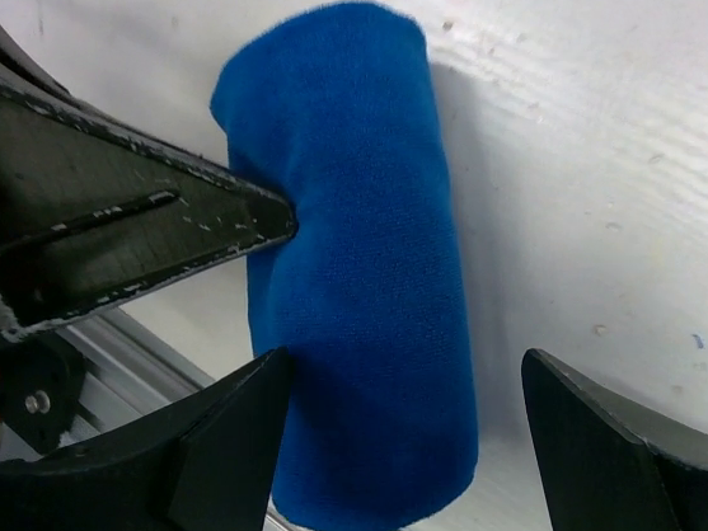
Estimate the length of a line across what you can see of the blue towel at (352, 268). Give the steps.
True size: about 7.1 cm
Endpoints: (248, 285), (456, 252)
Size in pixels = sqrt((456 - 248)^2 + (285 - 252)^2) = 211 px
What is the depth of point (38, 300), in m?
0.135
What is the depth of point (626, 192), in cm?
16.5
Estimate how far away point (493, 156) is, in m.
0.181
